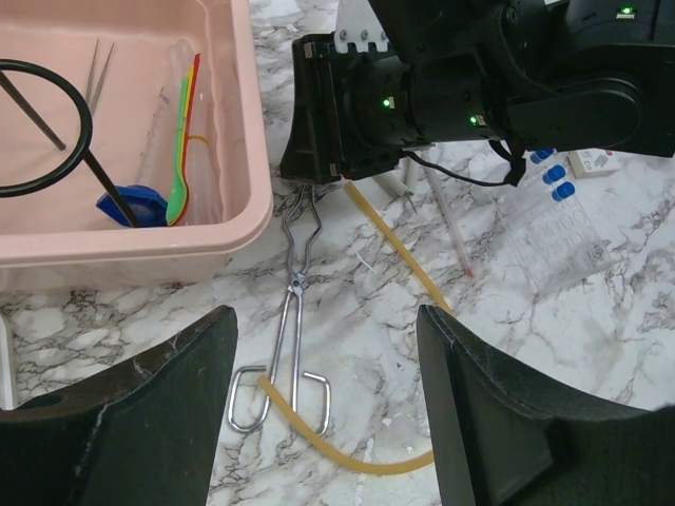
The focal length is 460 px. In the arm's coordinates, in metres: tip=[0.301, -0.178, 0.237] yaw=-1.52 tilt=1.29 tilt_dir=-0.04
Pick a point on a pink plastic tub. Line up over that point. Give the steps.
Pink plastic tub: at (46, 245)
Where the gripper would land: (257, 393)
Gap right in the picture ≈ -0.111 m
Gap up in the picture ≈ 0.045 m
Picture right, in the arm's axes = (cos(yaw), sin(yaw)) = (cos(-1.52), sin(-1.52)) = (0.051, -0.999)
Picture up, in the arm's axes = (-sin(yaw), cos(yaw)) = (0.999, 0.051)
Move = gap right * picture right + gap up * picture up = -0.111 * (0.051, -0.999) + 0.045 * (0.999, 0.051) = (0.039, 0.113) m
Target = tip + move = (0.301, -0.178) + (0.039, 0.113) = (0.340, -0.065) m
Distance to move = sqrt(0.039^2 + 0.113^2) = 0.120 m
Lined up before the move (within 0.02 m)? 0.120 >= 0.02, so no
